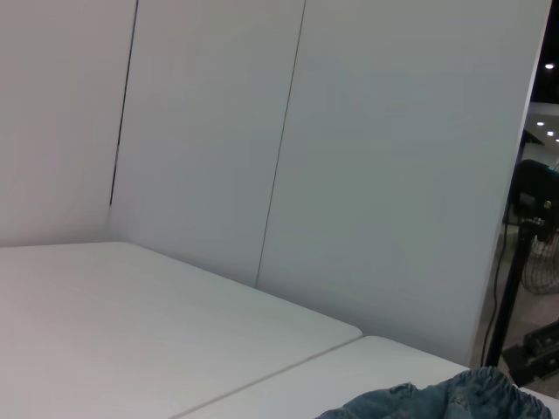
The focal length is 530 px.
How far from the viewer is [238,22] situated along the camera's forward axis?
1017 millimetres

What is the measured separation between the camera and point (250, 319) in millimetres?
783

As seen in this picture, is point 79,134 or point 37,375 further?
point 79,134

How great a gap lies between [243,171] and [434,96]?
0.371 m

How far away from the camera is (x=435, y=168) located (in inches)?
32.35

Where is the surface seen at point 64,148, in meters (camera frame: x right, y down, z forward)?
(-0.411, -0.125, 1.053)

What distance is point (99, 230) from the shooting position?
1162 mm

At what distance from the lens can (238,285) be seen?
37.90 inches

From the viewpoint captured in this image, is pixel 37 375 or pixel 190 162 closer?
pixel 37 375

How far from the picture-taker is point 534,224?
1.705 m

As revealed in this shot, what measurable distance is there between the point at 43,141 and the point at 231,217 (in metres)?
0.380

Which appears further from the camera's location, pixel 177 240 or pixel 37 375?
pixel 177 240

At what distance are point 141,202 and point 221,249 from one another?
0.228 meters

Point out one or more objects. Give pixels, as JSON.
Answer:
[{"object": "shorts", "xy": [446, 402]}]

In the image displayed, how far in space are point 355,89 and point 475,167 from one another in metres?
0.236

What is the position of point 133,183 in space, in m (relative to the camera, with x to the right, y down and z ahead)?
(-0.303, -0.062, 1.152)

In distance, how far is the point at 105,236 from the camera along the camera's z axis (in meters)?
1.182

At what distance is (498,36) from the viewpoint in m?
0.779
